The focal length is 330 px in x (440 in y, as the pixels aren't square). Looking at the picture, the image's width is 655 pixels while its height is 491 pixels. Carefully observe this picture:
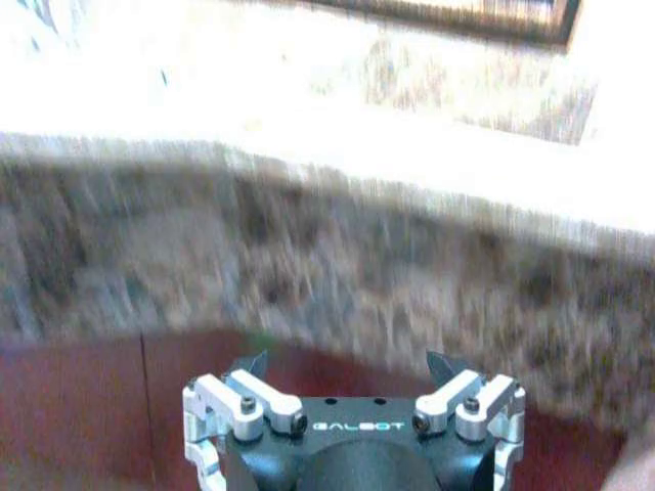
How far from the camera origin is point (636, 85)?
1.835 feet
